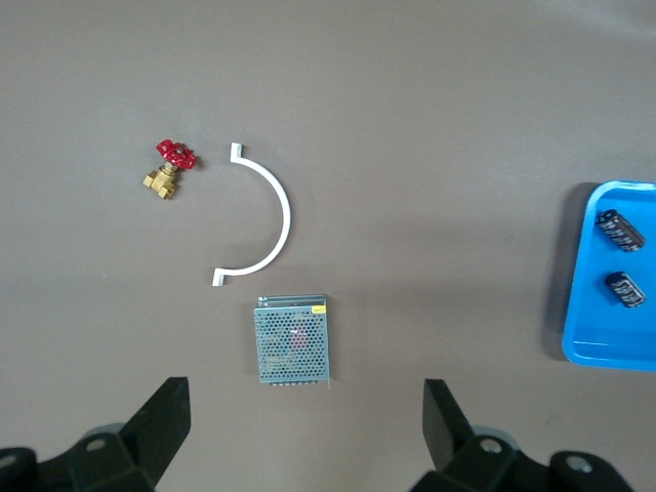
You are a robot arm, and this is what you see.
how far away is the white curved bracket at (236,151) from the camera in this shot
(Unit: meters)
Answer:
0.528 meters.
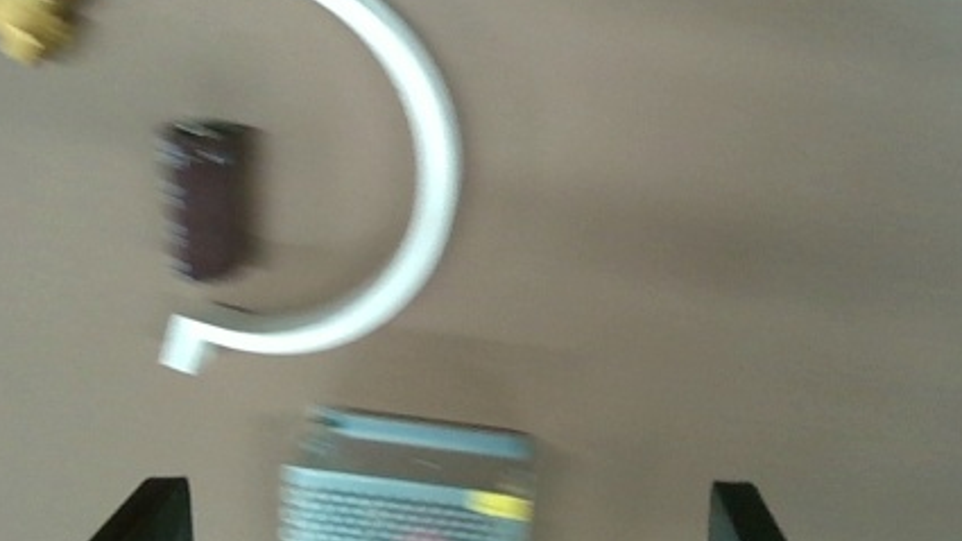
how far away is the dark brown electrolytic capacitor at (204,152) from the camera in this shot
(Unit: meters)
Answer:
0.344 meters.
